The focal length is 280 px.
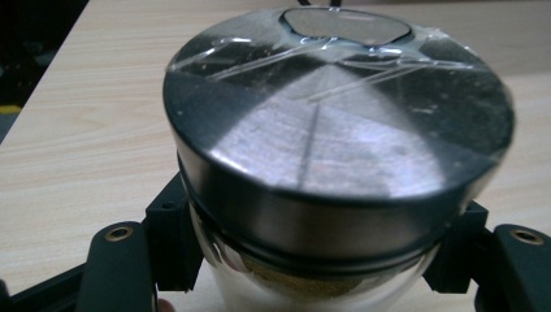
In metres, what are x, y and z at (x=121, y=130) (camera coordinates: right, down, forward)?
(-0.104, -0.017, 0.190)

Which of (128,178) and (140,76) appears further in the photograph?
(140,76)

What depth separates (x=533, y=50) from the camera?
302mm

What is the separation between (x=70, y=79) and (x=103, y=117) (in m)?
0.068

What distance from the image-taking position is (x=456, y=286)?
3.09 inches

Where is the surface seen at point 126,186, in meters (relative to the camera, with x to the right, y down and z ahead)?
(-0.084, 0.017, 0.159)

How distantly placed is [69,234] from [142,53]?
195 mm

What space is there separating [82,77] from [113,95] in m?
0.044

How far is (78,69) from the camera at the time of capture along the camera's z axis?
0.799 feet

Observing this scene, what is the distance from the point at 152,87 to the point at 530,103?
1.001 ft

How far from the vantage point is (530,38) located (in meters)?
0.327

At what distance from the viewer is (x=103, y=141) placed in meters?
0.182

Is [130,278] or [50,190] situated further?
[50,190]

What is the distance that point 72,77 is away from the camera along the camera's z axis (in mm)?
234

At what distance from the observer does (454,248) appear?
7.4 centimetres

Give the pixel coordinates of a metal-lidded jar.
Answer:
[334,130]

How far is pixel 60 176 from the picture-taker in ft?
0.526

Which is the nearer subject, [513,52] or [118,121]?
[118,121]
